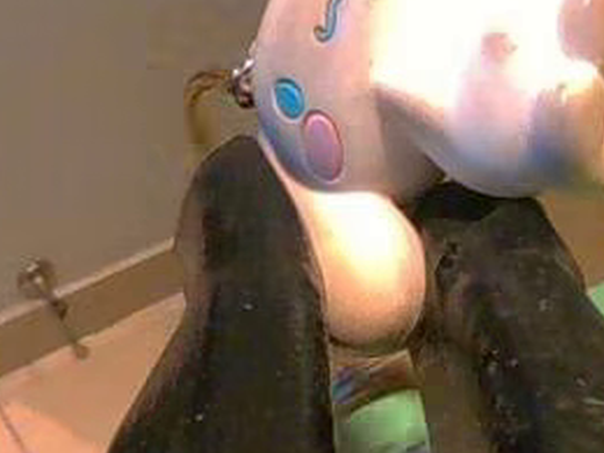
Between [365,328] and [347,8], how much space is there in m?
0.03

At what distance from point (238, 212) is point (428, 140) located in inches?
0.72

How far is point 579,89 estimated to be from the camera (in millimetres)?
76

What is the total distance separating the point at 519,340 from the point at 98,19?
812 mm

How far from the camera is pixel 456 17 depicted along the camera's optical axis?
0.280 ft

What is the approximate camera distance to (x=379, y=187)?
9.1 centimetres

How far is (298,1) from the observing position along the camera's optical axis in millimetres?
95

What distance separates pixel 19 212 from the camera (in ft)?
3.02

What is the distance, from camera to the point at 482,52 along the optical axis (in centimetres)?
8.1

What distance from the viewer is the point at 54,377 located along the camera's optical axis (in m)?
1.06

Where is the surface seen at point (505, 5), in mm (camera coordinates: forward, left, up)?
(83, -18, 20)

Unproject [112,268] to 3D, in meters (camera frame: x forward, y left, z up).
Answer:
(1.046, 0.211, -0.044)

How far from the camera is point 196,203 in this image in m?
0.09

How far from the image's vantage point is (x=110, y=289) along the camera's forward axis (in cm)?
106.2

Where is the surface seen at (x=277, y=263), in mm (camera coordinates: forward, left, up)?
(77, 2, -3)

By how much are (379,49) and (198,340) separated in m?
0.03

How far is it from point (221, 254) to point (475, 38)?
2.9cm

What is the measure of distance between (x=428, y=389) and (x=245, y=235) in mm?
23
